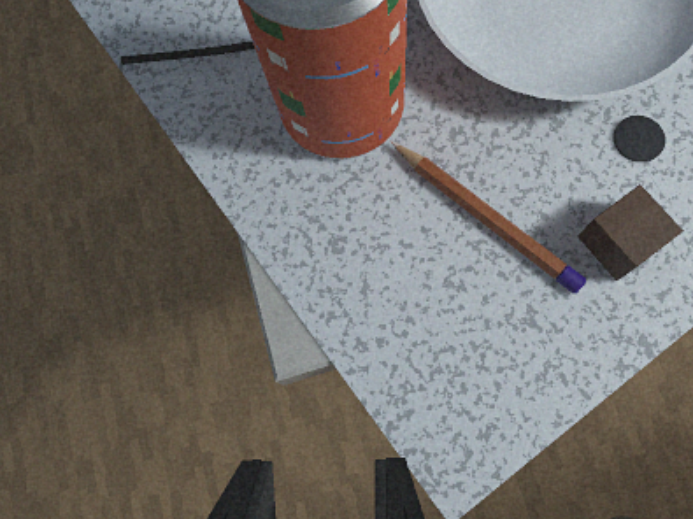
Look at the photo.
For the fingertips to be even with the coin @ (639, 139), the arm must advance 0.240 m.
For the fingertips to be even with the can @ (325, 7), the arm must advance 0.138 m.
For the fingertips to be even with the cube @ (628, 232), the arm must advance 0.190 m.
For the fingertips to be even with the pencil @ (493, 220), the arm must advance 0.215 m.
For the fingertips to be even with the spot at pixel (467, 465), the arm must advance 0.167 m.
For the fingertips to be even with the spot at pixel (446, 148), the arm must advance 0.244 m.
